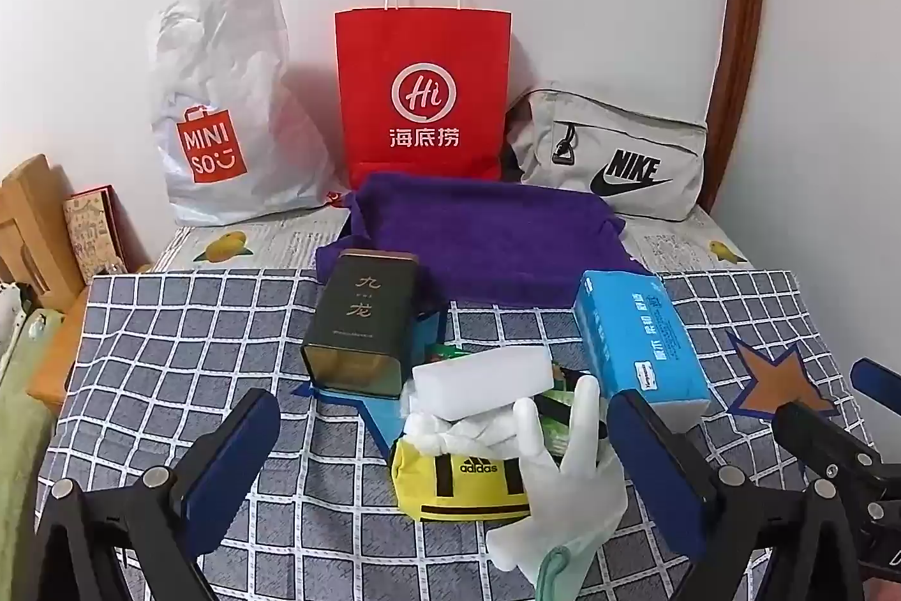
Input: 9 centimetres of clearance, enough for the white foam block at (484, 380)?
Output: yes
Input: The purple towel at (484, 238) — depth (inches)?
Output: approximately 19.3 inches
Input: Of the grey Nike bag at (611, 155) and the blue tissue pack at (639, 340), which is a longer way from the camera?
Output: the grey Nike bag
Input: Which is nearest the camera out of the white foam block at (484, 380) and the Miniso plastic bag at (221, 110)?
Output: the white foam block
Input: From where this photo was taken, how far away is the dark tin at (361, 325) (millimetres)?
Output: approximately 294 millimetres
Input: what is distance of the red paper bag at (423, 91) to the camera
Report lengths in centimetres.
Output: approximately 47.8 centimetres
